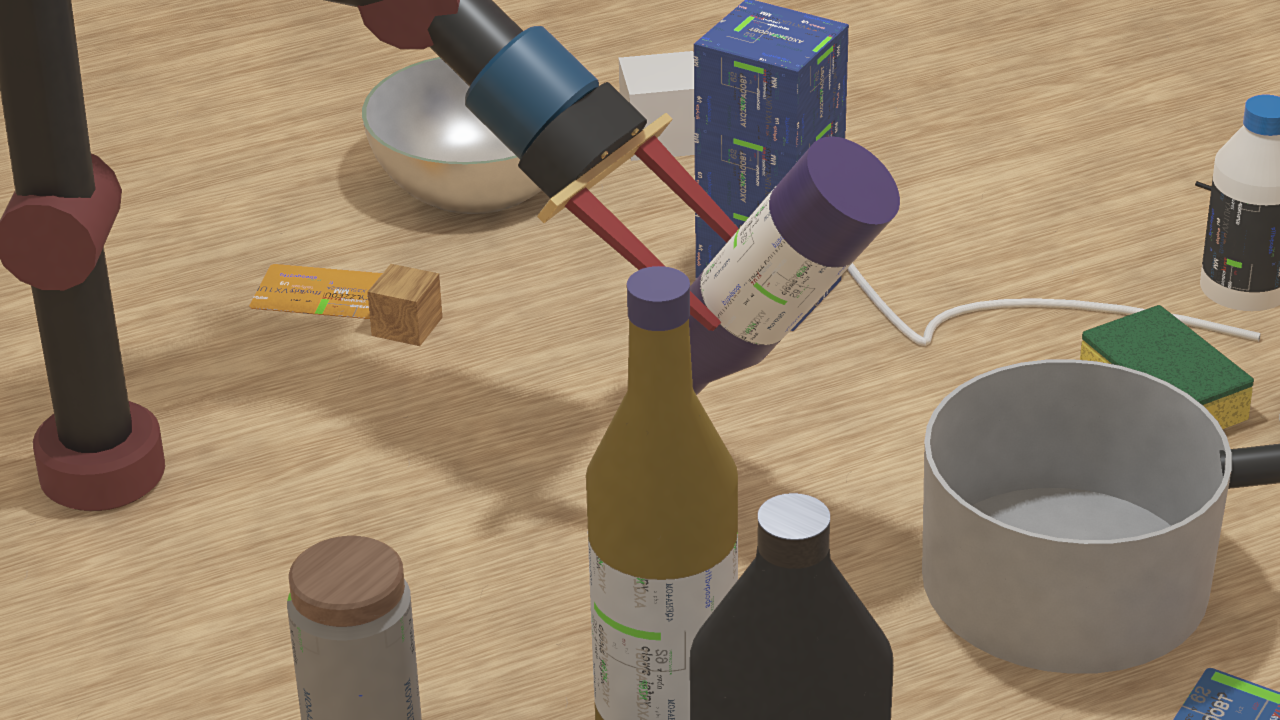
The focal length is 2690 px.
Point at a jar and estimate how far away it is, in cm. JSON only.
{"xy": [353, 632], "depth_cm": 135.3}
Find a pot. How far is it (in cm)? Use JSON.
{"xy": [1077, 485], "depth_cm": 161.7}
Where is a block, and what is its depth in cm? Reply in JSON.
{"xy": [405, 304], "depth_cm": 174.6}
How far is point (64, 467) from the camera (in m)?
1.608
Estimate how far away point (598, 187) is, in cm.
191.8
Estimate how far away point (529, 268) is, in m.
1.834
